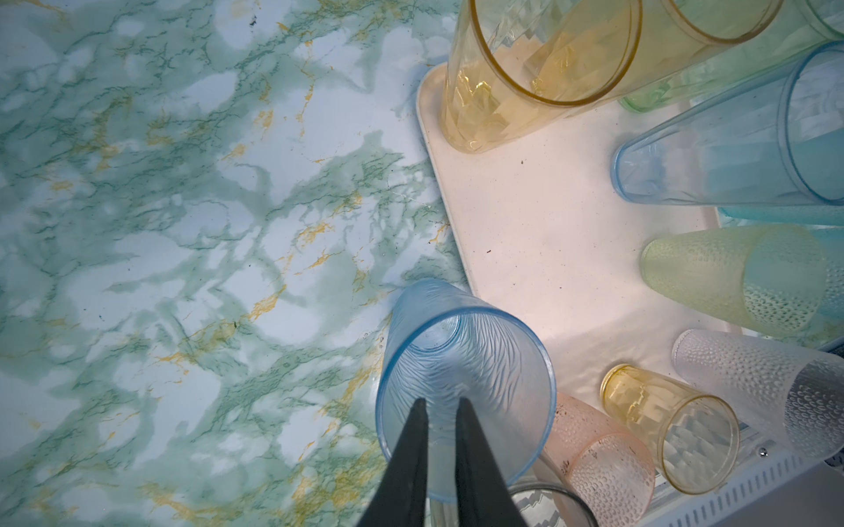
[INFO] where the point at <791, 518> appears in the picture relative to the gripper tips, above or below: below
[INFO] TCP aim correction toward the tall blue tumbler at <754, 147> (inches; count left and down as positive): -7.3, -2.3
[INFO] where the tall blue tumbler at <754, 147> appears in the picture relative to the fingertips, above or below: above
